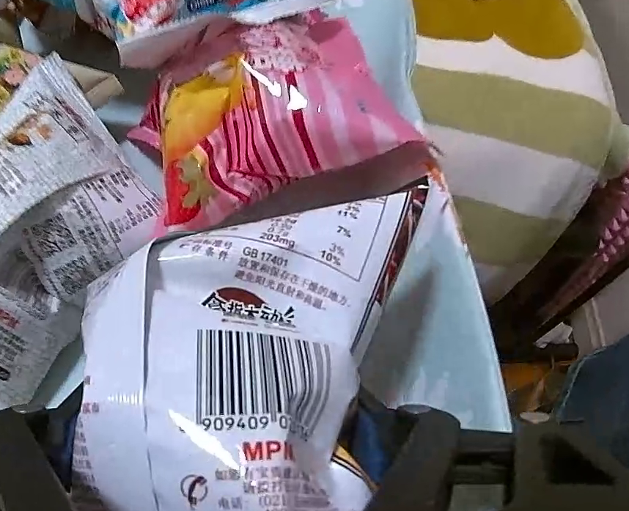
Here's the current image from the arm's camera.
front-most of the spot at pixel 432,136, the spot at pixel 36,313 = the spot at pixel 36,313
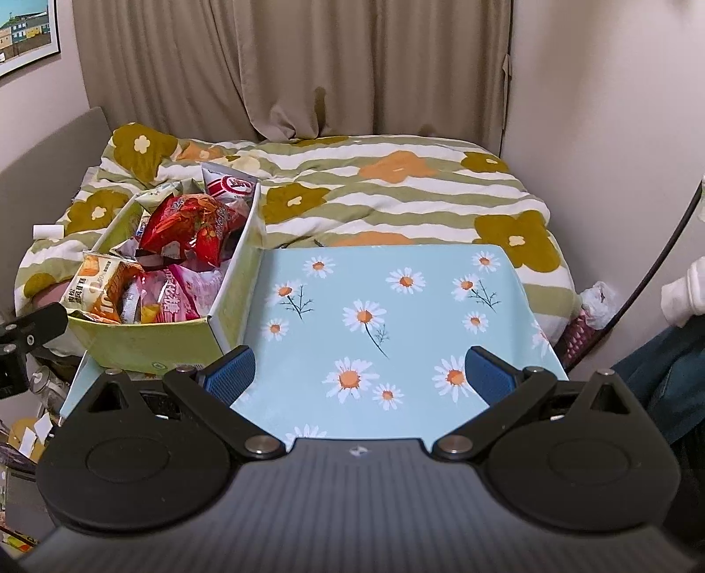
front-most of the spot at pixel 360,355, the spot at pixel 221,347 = the spot at pixel 221,347
